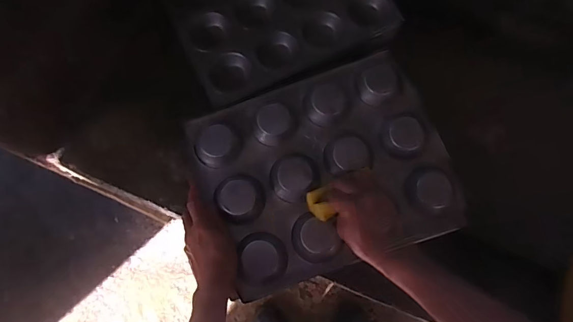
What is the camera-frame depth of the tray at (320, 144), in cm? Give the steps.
Opposite edges: (220, 211), (438, 134)
Physical span parallel to the image plane: about 31.6 cm
Apparent span = sqrt((438 - 220)^2 + (211 - 134)^2) = 231 px
Focal length: about 390 px
Depth = focal length * physical span / apparent span = 390 * 31.6 / 231 = 53.4 cm
